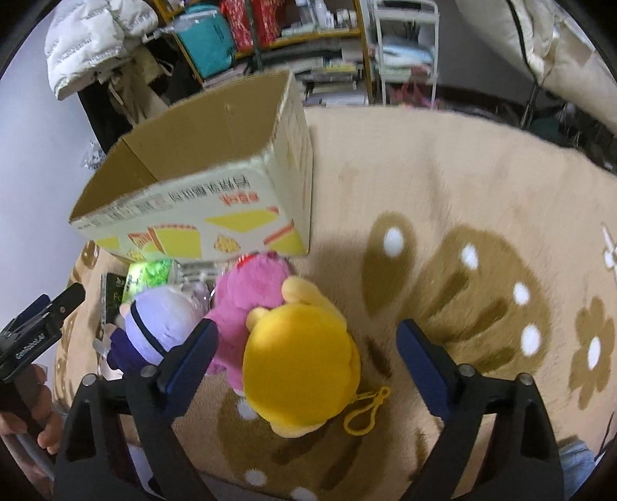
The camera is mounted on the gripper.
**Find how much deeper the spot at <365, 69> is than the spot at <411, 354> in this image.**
approx. 0.602 m

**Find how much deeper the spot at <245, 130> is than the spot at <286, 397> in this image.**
approx. 0.107 m

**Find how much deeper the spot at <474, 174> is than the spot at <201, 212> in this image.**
approx. 0.055 m

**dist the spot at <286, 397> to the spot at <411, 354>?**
approx. 0.086 m

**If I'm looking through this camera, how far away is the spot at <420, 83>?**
approx. 0.552 m

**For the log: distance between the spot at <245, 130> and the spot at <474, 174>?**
approx. 0.267 m

